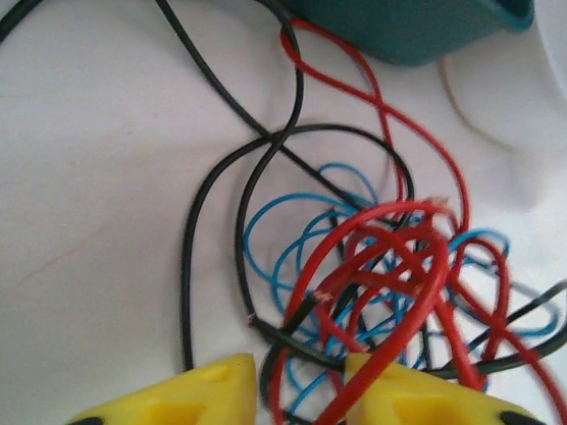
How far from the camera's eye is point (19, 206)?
0.342 feet

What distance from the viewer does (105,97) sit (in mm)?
125

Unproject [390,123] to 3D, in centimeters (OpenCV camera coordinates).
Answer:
(5.9, -4.9, 22.1)

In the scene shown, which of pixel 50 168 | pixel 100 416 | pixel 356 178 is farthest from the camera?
pixel 356 178

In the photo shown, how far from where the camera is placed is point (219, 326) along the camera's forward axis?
131 millimetres

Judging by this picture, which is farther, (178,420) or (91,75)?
(91,75)

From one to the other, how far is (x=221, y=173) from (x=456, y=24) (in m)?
0.132

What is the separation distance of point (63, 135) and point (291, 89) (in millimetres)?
96

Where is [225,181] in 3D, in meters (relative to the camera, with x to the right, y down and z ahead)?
(-0.021, -0.011, 0.146)

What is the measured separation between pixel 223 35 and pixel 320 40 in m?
0.059

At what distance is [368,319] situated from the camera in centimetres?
17.5

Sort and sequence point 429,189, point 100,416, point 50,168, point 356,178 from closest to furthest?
point 100,416
point 50,168
point 356,178
point 429,189

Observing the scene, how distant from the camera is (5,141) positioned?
0.106 meters

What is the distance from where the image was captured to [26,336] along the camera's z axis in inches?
3.88

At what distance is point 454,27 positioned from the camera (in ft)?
0.614

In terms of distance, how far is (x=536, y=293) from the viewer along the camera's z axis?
301mm

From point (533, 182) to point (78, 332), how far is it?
369 millimetres

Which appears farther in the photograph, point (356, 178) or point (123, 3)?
point (356, 178)

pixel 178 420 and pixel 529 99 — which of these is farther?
pixel 529 99

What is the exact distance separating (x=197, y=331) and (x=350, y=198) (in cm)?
9.0

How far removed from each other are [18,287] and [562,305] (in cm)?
38.0

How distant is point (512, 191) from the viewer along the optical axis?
31.2cm

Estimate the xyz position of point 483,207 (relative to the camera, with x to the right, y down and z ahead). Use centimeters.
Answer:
(13.9, -0.4, 27.3)
